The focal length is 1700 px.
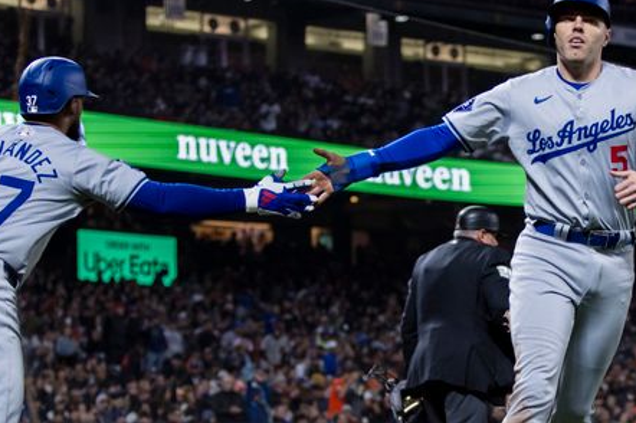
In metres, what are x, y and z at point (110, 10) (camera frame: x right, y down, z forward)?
(-3.82, -3.69, 31.57)

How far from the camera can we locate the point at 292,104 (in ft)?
101

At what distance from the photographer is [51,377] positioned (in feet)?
75.3

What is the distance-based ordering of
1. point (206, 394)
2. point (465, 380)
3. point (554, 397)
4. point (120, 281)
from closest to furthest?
point (554, 397)
point (465, 380)
point (206, 394)
point (120, 281)

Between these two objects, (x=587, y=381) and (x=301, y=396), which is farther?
(x=301, y=396)

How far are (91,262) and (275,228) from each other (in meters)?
5.98

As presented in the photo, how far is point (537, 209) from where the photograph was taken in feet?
22.1

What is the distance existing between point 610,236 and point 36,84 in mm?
2293

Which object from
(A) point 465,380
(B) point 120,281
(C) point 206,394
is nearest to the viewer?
(A) point 465,380

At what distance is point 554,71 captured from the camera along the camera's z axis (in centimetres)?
694

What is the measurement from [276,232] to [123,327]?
904cm

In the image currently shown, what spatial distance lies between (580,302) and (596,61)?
3.22ft

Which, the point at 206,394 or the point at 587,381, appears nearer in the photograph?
the point at 587,381

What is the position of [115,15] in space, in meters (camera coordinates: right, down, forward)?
(-3.71, -3.61, 31.58)

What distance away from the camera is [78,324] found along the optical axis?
25.5m

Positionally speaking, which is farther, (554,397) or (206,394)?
(206,394)

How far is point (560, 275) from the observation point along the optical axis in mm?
6617

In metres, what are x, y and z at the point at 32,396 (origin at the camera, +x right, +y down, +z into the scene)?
(-3.56, 2.31, 21.35)

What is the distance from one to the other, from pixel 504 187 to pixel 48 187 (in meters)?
25.6

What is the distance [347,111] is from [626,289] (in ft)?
80.7

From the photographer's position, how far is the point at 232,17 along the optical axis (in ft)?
107

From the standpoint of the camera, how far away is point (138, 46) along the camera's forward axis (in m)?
30.5

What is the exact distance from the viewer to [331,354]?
91.3 ft
